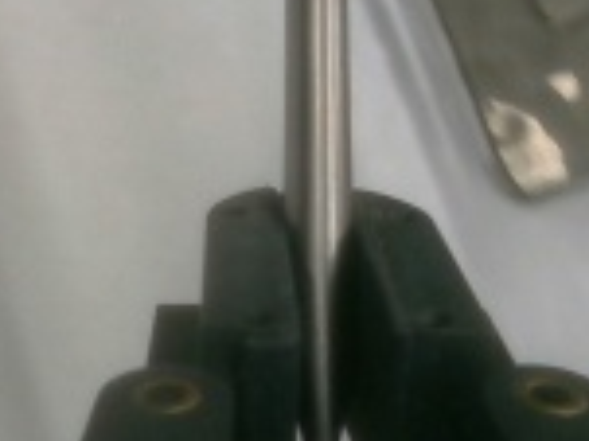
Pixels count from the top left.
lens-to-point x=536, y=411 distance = 0.069 m.
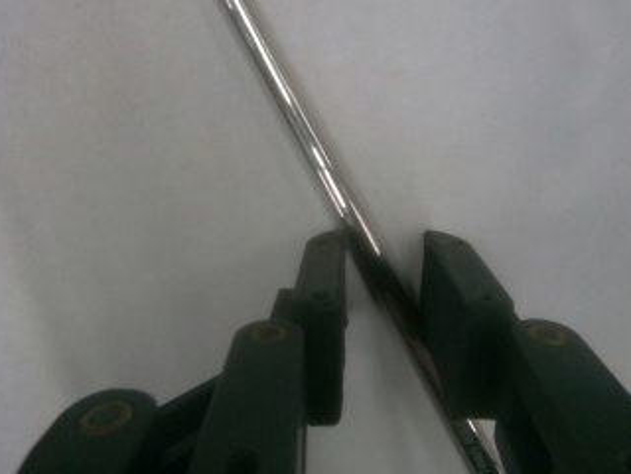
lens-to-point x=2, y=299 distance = 0.113 m.
